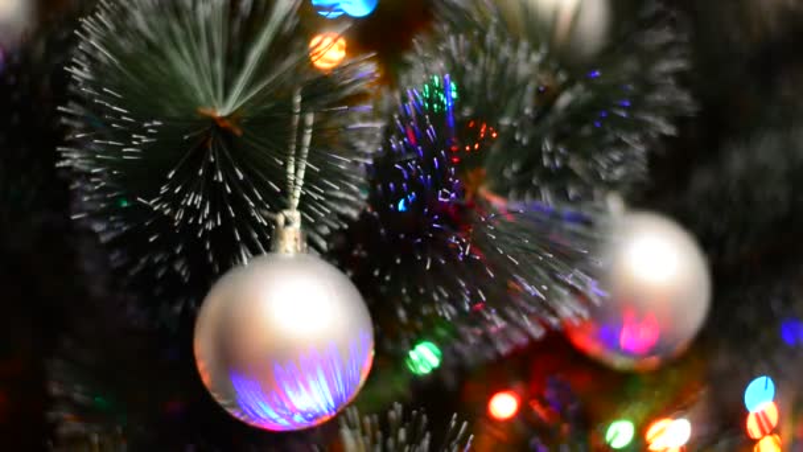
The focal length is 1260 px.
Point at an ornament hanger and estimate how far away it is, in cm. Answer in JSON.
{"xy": [293, 184], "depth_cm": 42.8}
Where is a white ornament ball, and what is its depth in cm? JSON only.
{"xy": [284, 341], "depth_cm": 41.2}
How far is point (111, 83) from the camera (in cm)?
40.8
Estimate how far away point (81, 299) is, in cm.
56.3
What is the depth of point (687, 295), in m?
0.543
